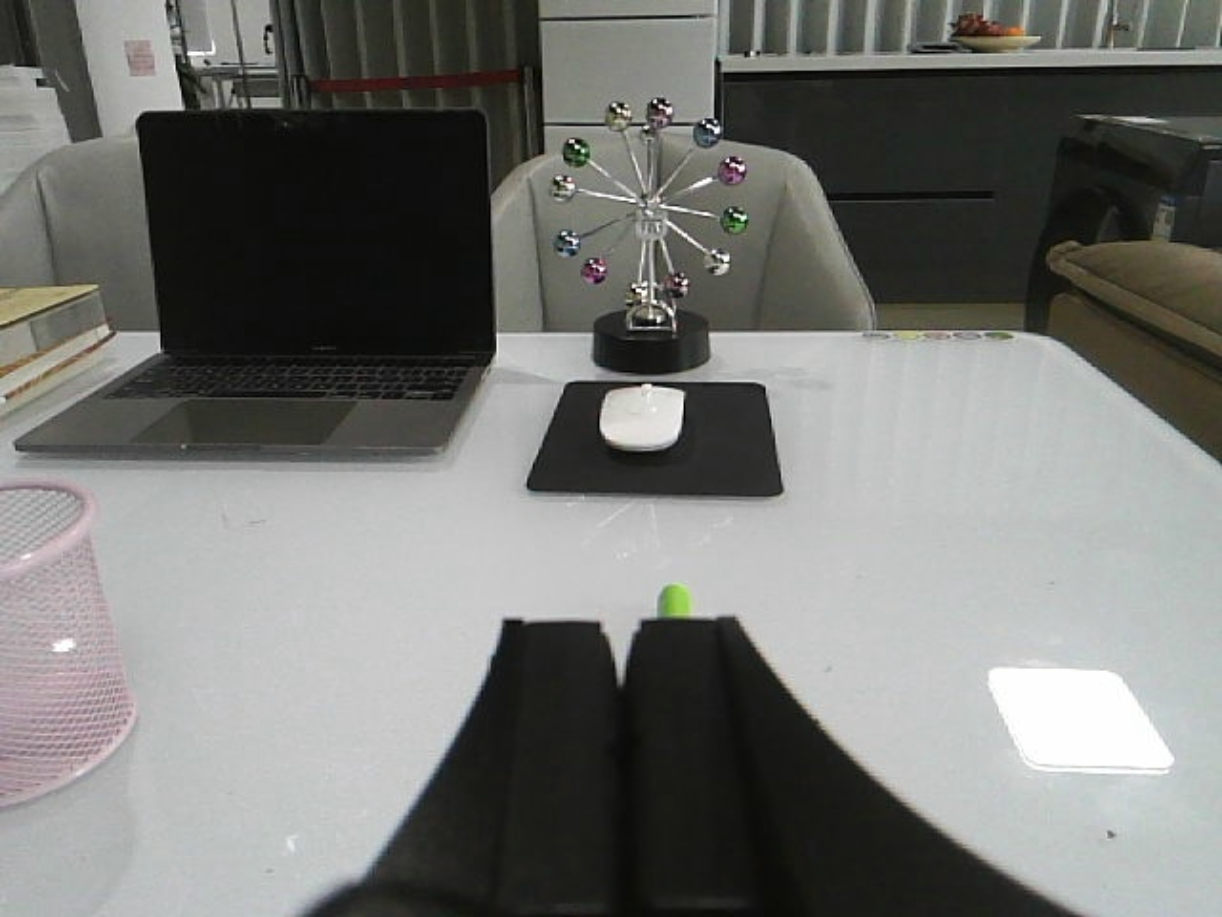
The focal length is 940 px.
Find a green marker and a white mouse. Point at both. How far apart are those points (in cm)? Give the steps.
Green marker: pixel (671, 600), depth ≈ 45.2 cm
White mouse: pixel (644, 415), depth ≈ 65.2 cm
Gap in the image plane ≈ 9.4 cm
Depth gap = 65.2 - 45.2 = 20.0 cm
Total distance = √(gap in the image plane² + depth gap²) = √(9.4² + 20.0²) = 22.1 cm
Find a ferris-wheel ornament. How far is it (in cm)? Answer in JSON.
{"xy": [648, 230], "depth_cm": 79.2}
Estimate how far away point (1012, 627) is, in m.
0.455
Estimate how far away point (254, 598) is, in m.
0.487
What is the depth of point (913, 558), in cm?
51.6
